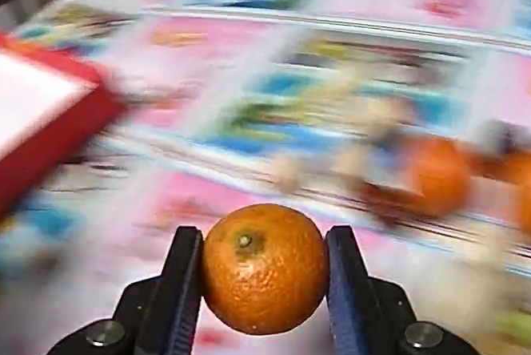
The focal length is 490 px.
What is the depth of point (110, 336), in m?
0.075
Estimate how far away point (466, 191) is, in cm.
17.5
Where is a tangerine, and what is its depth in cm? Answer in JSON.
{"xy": [263, 256], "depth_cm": 10.3}
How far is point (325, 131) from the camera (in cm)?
25.1
